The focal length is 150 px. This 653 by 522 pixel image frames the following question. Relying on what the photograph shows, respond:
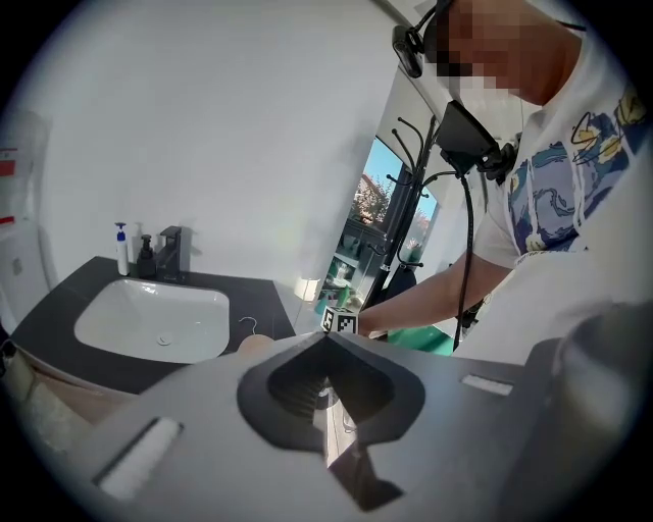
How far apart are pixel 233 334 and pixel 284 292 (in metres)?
0.408

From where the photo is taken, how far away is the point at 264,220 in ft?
1.903

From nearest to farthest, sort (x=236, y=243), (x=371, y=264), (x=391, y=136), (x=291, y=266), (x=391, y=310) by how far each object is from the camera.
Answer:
(x=391, y=310)
(x=236, y=243)
(x=291, y=266)
(x=391, y=136)
(x=371, y=264)

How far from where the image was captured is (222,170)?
1.426ft

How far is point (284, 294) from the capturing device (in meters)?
0.756

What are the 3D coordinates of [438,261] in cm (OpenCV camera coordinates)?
(149.8, 5.1, 181.0)

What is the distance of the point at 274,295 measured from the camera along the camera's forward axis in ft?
1.939

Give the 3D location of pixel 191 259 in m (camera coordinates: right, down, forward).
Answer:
(-0.523, 0.007, 0.484)

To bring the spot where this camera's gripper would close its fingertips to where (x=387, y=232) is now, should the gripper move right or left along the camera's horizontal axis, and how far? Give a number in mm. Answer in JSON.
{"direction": "right", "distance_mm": 576}

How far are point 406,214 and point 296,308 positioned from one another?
2.395 feet

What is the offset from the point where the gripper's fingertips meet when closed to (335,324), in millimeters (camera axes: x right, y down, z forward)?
(12, 106, 238)

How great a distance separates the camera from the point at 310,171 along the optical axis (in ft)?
1.938

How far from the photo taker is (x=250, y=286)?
0.581 m

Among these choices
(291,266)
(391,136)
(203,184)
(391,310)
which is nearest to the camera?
(391,310)

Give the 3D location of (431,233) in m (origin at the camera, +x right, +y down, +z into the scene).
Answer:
(1.407, -0.322, 1.837)

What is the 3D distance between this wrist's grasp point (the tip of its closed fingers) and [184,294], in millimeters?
573

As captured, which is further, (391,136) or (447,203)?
(447,203)

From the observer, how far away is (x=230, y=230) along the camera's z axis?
527 mm

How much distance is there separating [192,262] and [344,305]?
1.044 meters

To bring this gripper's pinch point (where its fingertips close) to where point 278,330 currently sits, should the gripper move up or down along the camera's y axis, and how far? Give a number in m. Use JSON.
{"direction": "down", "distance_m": 0.164}

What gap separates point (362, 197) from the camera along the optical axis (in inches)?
47.62

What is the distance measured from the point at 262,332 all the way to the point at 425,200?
207.3 cm

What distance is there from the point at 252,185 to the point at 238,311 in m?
0.444

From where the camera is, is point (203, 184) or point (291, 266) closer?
point (203, 184)

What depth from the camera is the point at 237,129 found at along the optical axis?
15.65 inches

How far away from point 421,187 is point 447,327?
1653 mm

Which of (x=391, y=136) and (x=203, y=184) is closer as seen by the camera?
(x=203, y=184)
